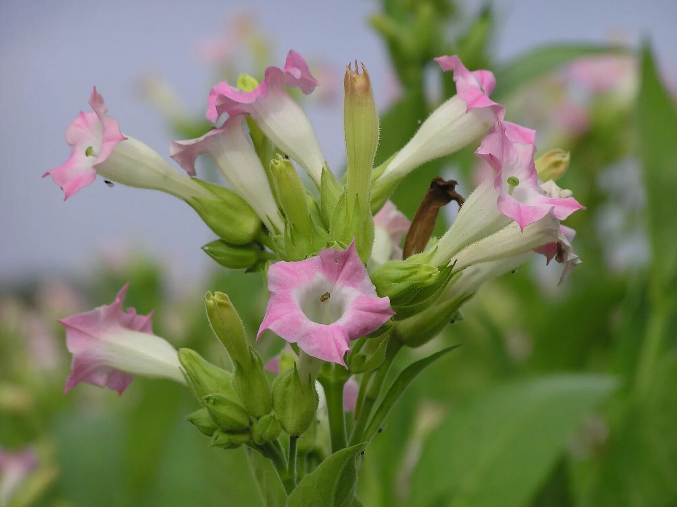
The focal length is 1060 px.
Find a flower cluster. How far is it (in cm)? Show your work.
Position in the image: (319, 250)
Edge pixels: (67, 335), (567, 161)
Span in pixels = sqrt((567 - 67)^2 + (335 - 161)^2) = 529 px
Real span ≈ 12.3 cm
Depth = focal length * real span / span in pixels = 1060 * 12.3 / 529 = 24.6 cm
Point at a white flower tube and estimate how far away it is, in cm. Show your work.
Position in the image: (449, 120)
Edge pixels: (390, 181), (493, 74)
Span in pixels = sqrt((493 - 390)^2 + (181 - 74)^2) = 149 px
Real span ≈ 3.6 cm
Depth = focal length * real span / span in pixels = 1060 * 3.6 / 149 = 25.6 cm
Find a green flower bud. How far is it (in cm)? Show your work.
Position in the image: (359, 133)
Edge pixels: (355, 61), (362, 209)
Span in pixels = sqrt((362 - 355)^2 + (209 - 61)^2) = 148 px
Real span ≈ 3.4 cm
Depth = focal length * real span / span in pixels = 1060 * 3.4 / 148 = 24.4 cm
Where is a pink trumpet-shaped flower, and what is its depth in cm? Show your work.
Position in the image: (116, 159)
Edge pixels: (65, 138), (212, 195)
Span in pixels = sqrt((212 - 65)^2 + (195 - 138)^2) = 158 px
Real span ≈ 3.9 cm
Depth = focal length * real span / span in pixels = 1060 * 3.9 / 158 = 26.2 cm
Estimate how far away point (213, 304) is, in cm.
23.6
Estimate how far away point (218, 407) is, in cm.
23.7
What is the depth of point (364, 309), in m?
0.210
